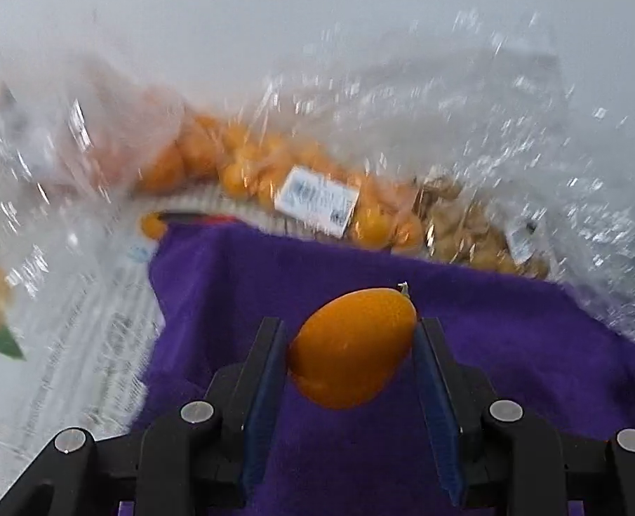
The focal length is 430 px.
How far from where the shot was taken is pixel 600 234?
0.319 metres

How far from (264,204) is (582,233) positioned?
0.270 metres

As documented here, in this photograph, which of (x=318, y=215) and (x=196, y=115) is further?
(x=196, y=115)

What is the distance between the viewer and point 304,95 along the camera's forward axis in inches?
13.41

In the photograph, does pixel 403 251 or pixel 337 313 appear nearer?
pixel 337 313

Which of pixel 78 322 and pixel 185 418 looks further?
pixel 78 322

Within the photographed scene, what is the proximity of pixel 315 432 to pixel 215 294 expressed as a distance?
87mm

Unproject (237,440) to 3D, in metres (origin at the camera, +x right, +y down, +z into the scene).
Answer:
(-0.015, 0.034, 0.075)

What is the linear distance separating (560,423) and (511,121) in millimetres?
255

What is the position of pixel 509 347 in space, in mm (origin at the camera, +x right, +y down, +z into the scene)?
(136, 66, 283)

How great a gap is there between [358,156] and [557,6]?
9.90 inches

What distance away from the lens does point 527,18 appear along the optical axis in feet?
1.075

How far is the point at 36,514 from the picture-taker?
2.07 inches

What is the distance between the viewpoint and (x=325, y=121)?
1.131ft

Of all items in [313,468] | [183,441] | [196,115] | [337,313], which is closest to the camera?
[183,441]

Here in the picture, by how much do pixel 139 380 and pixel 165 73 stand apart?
0.943ft

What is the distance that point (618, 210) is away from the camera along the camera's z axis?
30.8 centimetres

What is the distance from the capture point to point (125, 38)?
0.340 m

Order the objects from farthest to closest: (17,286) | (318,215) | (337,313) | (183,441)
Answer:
(318,215) > (17,286) > (337,313) > (183,441)

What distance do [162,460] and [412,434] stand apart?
177 millimetres

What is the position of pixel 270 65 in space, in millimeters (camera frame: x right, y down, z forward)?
(-43, -164, 345)

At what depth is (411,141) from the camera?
0.356 meters

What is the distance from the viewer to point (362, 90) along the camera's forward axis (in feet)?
1.138
